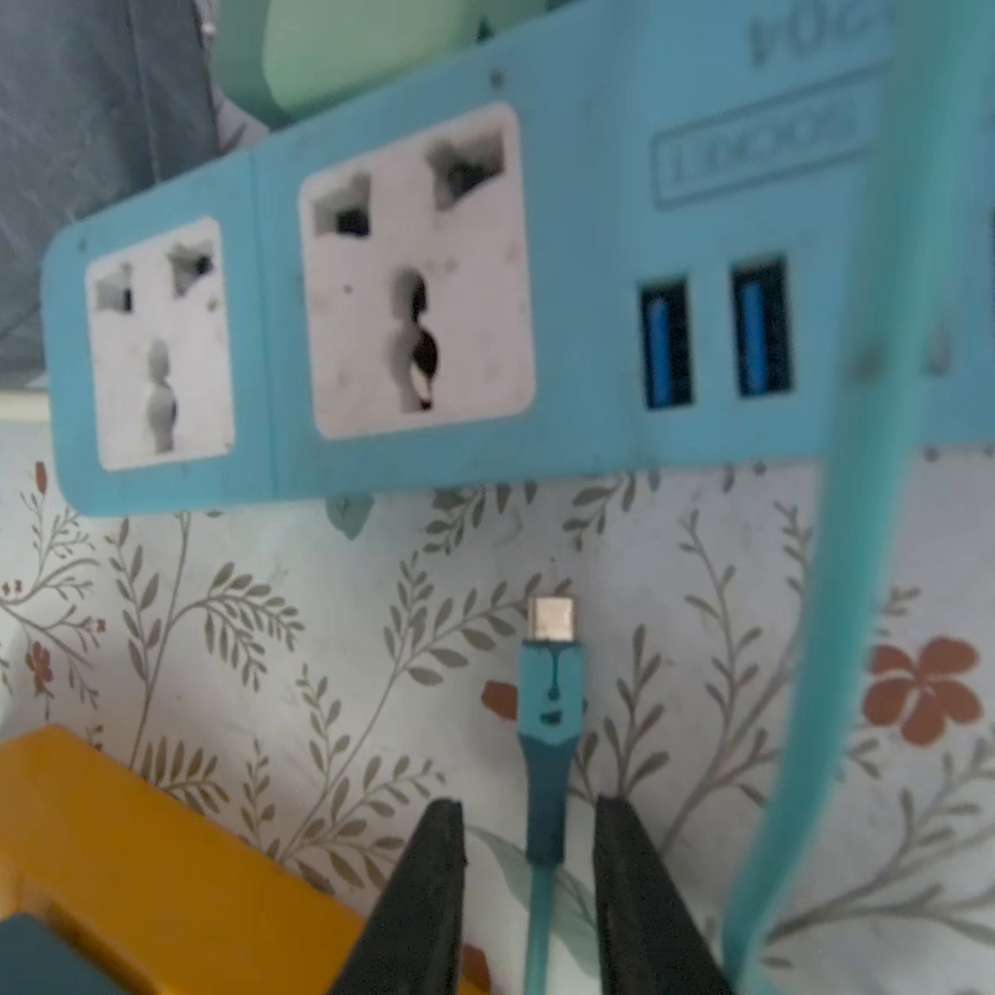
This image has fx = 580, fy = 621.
Question: Do you know how far the fingertips are from the blue power strip at (602, 447)?
Answer: ~0.065 meters

